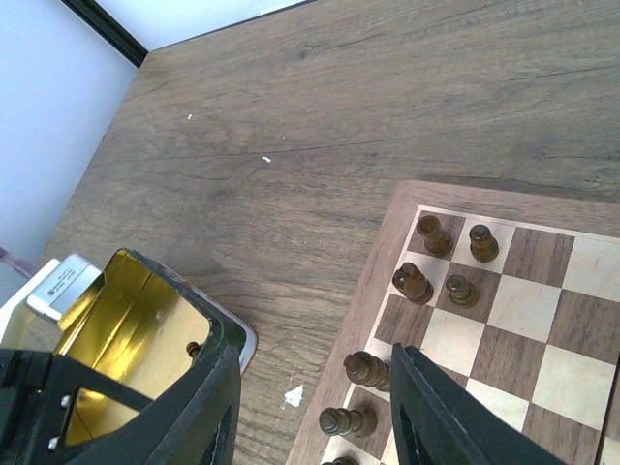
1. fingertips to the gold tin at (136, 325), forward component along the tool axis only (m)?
Around 0.240m.
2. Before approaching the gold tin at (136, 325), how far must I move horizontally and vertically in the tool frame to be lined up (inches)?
Left: 7.3in / down: 7.2in.
